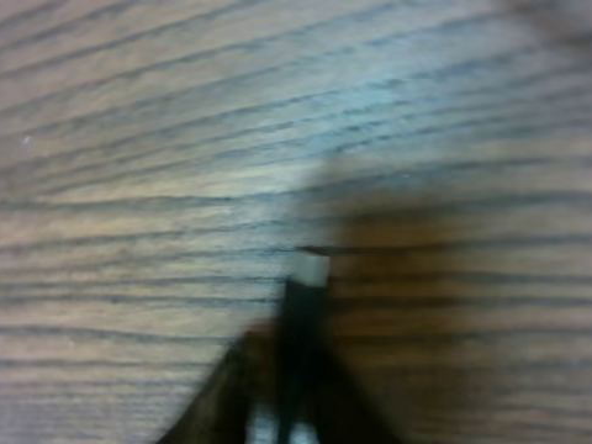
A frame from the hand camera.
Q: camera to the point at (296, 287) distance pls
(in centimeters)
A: 10 centimeters
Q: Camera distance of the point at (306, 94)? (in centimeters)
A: 10 centimeters
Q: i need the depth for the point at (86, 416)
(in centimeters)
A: 11 centimeters
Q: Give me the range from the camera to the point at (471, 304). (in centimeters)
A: 9 centimeters
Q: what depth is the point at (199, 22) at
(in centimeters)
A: 10 centimeters
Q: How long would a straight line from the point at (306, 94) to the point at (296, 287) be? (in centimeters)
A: 5 centimeters
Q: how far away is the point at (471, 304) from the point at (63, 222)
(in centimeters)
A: 11 centimeters
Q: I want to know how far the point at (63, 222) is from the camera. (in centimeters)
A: 11 centimeters
